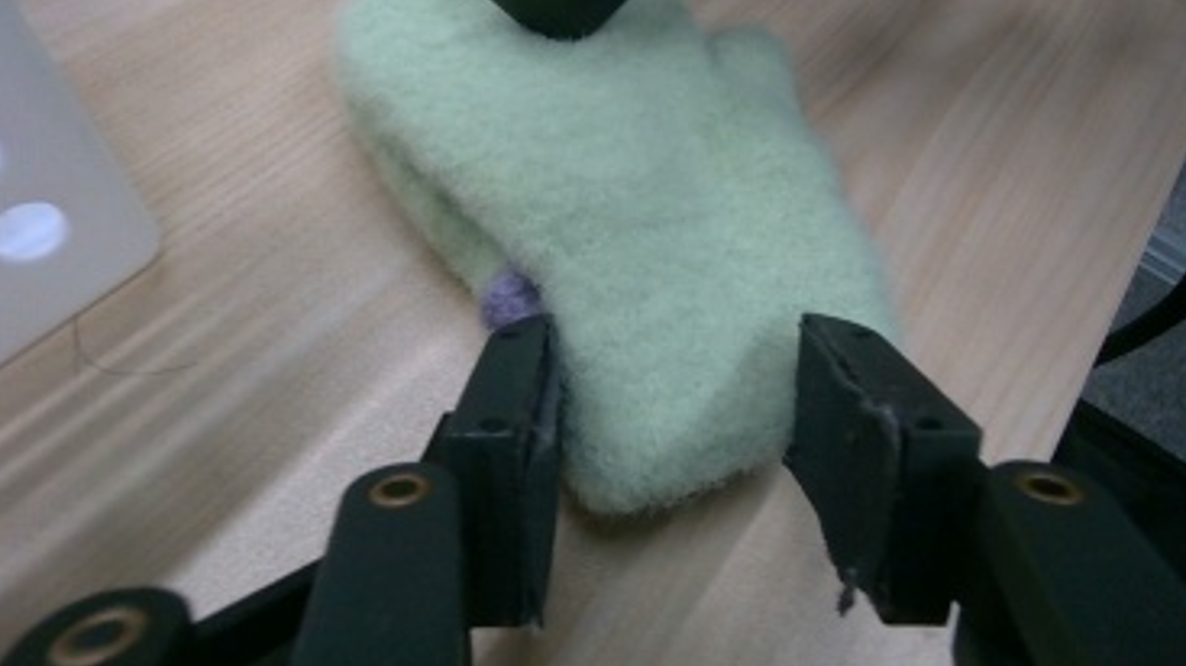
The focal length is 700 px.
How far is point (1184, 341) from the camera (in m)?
0.905
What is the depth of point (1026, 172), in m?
0.156
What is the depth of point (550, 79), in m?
0.100
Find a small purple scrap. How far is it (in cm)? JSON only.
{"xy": [508, 299], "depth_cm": 9.6}
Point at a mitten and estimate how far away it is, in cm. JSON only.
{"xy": [635, 208], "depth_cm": 9.2}
